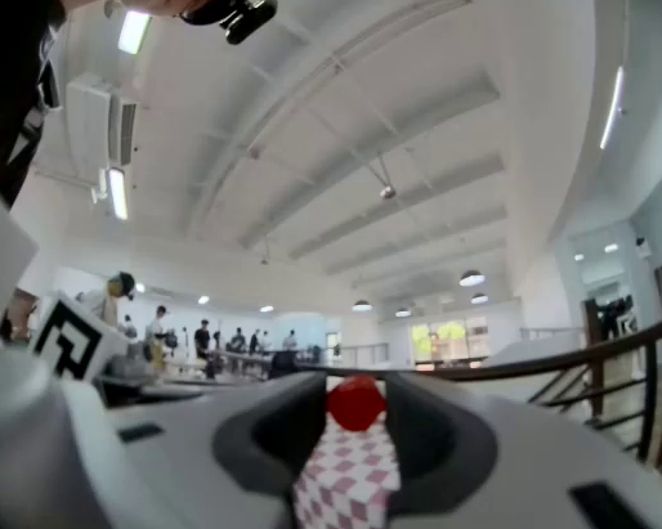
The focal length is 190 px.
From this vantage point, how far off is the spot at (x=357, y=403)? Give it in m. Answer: Approximately 0.09 metres
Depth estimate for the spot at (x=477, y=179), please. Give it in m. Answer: Approximately 2.74 metres
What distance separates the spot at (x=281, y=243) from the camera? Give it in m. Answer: Approximately 5.18 metres
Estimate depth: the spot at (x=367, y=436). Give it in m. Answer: Approximately 0.70 metres
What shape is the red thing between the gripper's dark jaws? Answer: It looks rounded, roughly like a ball.
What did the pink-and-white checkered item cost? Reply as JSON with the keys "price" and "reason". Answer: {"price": null, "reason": "The photo does not show what the item cost, so I can't tell."}
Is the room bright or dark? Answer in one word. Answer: Bright
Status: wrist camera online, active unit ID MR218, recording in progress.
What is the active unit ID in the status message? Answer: The active unit ID is MR218.
